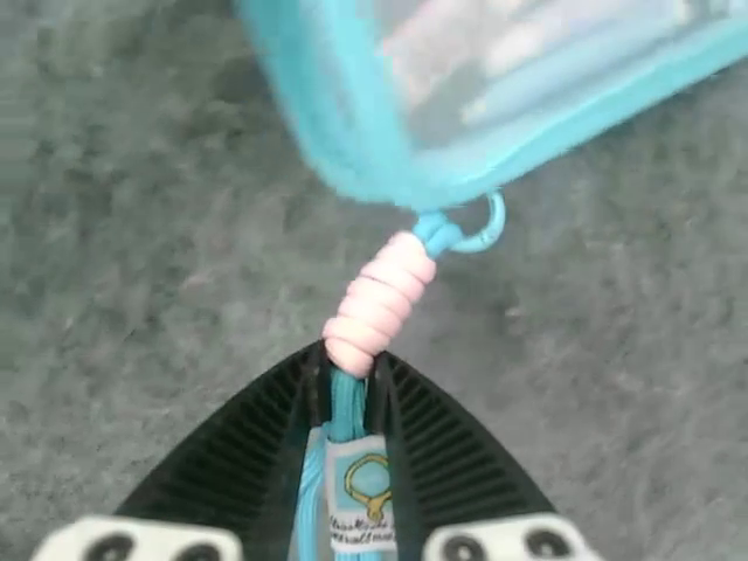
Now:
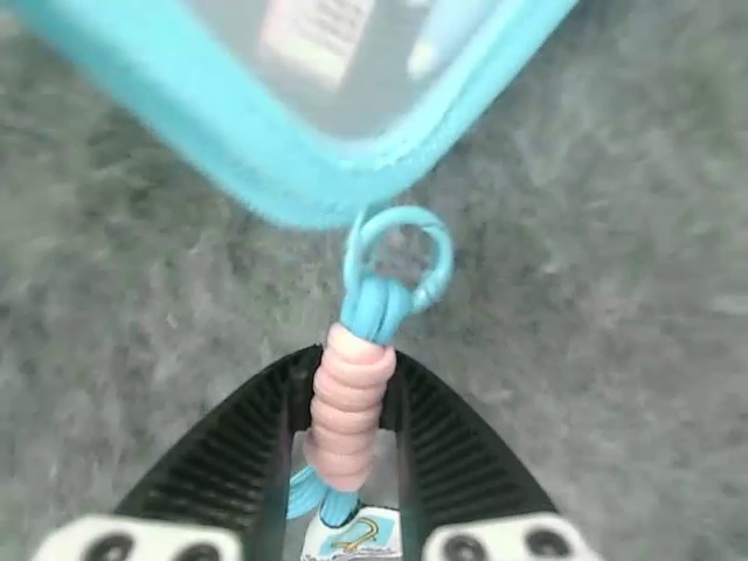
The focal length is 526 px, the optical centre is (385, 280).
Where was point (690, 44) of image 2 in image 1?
[676, 195]
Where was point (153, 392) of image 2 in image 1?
[180, 286]
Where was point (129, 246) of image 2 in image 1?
[213, 165]
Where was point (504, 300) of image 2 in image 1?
[476, 320]
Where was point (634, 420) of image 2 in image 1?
[526, 438]
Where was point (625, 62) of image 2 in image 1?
[630, 188]
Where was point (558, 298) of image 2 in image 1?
[513, 333]
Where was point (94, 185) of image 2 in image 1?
[206, 106]
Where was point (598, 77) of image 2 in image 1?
[608, 191]
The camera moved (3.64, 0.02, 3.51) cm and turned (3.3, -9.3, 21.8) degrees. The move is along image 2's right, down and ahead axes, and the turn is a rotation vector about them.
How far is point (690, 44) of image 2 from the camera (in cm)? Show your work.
Same point in image 1: (676, 195)
Lens distortion: small
Corrected for the turn = (676, 195) rotated by (-3.3, 9.3, -21.8) degrees = (738, 90)
Parallax in x = 738 - 690 = 48 px
Pixels from centre = 738 - 385 = 353 px
Depth = (focal length × move right - pixels from centre × move ahead) / parallax = (526 × 3.64 - 353 × 3.51) / 48 = (1914.64 - 1239.03) / 48 = 675.61 / 48 = 14.1 cm
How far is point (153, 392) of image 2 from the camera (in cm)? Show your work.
Same point in image 1: (180, 286)
Lens distortion: small
Corrected for the turn = (180, 286) rotated by (-3.3, 9.3, -21.8) degrees = (292, 372)
Parallax in x = 292 - 153 = 139 px
Pixels from centre = 292 - 385 = -93 px
Depth = (focal length × move right - pixels from centre × move ahead) / parallax = (526 × 3.64 - (-93) × 3.51) / 139 = (1914.64 - (-326.43)) / 139 = 2241.07 / 139 = 16.1 cm
